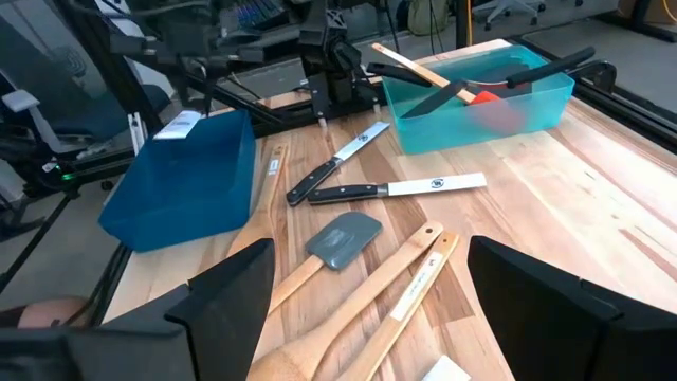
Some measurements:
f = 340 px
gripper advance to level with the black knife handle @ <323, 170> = 404 millimeters
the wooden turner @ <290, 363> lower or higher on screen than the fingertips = lower
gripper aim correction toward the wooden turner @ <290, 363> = 61 millimeters to the left, 200 millimeters down
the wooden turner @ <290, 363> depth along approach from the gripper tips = 138 millimeters
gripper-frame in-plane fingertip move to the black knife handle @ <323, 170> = 45 millimeters to the left, 101 millimeters down
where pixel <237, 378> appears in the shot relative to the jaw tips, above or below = below
